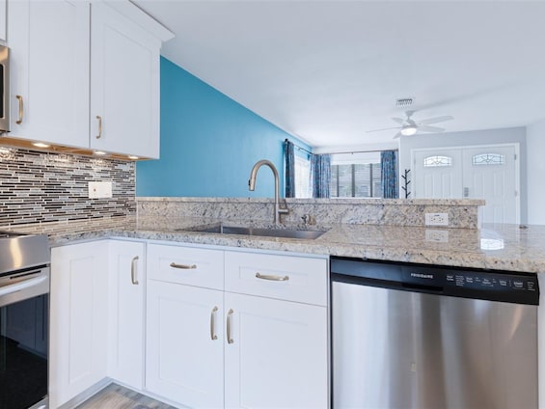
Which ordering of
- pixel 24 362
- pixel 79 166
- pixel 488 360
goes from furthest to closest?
pixel 79 166 → pixel 24 362 → pixel 488 360

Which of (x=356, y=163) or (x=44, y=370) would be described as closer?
(x=44, y=370)

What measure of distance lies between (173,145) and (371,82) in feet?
7.06

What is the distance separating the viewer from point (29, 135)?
4.54ft

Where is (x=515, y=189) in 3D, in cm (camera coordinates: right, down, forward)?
(427, -26, 514)

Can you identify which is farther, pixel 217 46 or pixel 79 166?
pixel 217 46

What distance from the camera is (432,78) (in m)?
3.05

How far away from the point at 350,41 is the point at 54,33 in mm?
1933

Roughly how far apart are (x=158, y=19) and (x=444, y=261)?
2223mm

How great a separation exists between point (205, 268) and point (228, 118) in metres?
2.62

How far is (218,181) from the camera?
10.9ft

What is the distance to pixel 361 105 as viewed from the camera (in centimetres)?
398

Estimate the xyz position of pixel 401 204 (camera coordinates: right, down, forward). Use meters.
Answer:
(0.72, 0.00, 1.64)

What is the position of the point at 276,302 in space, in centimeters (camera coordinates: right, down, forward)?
(2, 38, 116)

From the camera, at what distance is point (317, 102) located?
388 cm

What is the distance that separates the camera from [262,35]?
7.28 ft

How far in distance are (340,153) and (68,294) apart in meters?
6.53

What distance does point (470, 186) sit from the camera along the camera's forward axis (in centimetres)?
545

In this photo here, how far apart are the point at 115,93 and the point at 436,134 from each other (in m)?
5.67

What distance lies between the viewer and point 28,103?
1380 millimetres

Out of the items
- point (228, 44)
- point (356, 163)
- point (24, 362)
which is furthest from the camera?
point (356, 163)

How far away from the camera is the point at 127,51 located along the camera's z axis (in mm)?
1846

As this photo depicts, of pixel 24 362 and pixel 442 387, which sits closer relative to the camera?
pixel 442 387
